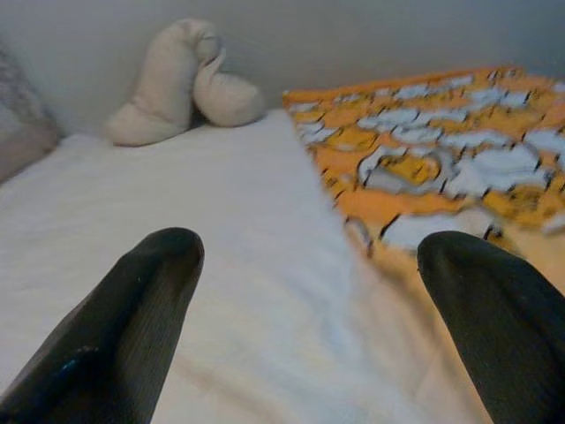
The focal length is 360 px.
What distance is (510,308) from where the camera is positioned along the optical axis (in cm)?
6.7

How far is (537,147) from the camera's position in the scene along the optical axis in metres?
0.634

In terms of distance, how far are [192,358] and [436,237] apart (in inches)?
12.37

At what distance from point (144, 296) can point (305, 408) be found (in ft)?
0.876

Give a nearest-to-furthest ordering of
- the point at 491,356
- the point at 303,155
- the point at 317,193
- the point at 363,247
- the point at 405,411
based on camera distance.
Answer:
the point at 491,356 → the point at 405,411 → the point at 363,247 → the point at 317,193 → the point at 303,155

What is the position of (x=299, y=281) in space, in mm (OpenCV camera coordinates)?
(16, 81, 427)

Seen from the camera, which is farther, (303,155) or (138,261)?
(303,155)

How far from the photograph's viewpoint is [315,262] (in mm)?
455

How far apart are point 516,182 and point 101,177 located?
83.2cm

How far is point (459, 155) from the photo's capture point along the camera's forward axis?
2.112ft

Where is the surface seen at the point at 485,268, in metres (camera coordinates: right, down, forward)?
(0.043, 0.012, 0.078)

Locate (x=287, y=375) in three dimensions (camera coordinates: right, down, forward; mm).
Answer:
(1, 144, 318)

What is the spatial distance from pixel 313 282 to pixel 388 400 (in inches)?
6.34

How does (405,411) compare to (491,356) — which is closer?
(491,356)

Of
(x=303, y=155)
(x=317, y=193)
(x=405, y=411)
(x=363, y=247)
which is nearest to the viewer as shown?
(x=405, y=411)

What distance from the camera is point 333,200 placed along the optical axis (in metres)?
0.581

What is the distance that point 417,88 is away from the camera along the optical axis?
109.3 cm

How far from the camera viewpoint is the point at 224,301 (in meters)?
0.416

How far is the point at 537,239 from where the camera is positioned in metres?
0.410

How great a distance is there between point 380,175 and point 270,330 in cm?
35.9

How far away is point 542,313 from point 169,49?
1.083 metres

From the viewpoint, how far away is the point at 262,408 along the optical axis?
0.295 meters
